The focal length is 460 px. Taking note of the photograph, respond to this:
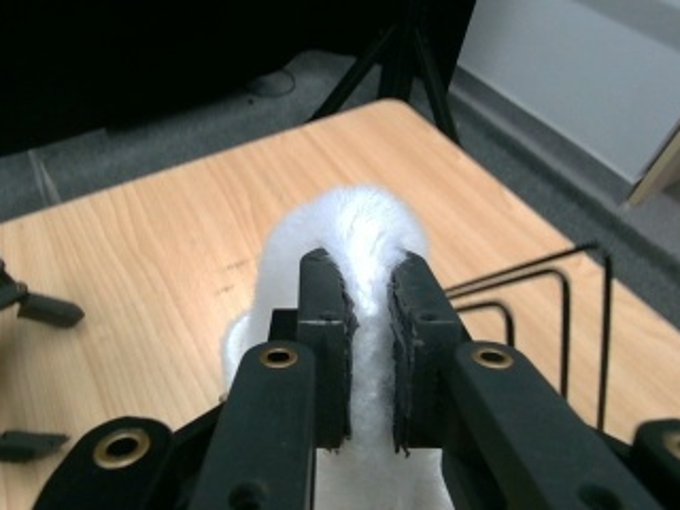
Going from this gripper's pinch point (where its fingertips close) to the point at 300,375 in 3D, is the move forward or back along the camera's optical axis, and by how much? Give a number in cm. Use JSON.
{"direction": "back", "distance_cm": 4.7}

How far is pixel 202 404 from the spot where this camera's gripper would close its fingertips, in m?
0.251

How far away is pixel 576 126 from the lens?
4.507ft

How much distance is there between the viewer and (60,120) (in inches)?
49.66

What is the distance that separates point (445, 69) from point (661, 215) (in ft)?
2.439

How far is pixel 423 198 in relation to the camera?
1.524 feet

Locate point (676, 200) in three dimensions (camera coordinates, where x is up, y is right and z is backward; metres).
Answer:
(0.157, 0.975, -1.373)

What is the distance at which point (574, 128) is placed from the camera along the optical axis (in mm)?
1380

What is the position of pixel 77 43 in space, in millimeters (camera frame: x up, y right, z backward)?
(540, -670, -1142)

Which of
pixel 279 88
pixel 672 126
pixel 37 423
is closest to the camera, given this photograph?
pixel 37 423

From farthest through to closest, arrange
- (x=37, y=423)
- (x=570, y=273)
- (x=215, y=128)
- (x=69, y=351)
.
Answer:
(x=215, y=128)
(x=570, y=273)
(x=69, y=351)
(x=37, y=423)

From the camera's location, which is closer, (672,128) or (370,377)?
(370,377)

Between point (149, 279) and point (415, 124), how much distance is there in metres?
0.343

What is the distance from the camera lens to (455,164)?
49.9 centimetres

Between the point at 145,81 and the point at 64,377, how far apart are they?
1.233 meters

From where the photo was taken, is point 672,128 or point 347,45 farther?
point 347,45

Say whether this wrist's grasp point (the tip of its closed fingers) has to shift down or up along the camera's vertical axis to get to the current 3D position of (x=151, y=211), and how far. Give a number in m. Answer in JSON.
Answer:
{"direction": "up", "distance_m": 0.048}

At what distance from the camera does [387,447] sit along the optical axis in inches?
3.54

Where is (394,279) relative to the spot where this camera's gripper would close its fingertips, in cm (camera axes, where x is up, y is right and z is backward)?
(0.1, 0.7, 1.6)

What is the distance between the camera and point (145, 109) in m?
1.405

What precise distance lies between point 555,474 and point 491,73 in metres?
1.692

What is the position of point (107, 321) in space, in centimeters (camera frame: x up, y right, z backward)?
(-5.3, -18.5, -35.8)

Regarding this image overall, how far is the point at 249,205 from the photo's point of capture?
0.447 m

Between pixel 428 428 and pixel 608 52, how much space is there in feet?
4.667

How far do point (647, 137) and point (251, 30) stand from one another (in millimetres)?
1161

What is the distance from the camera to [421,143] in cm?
52.0

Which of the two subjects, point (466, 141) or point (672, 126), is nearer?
point (672, 126)
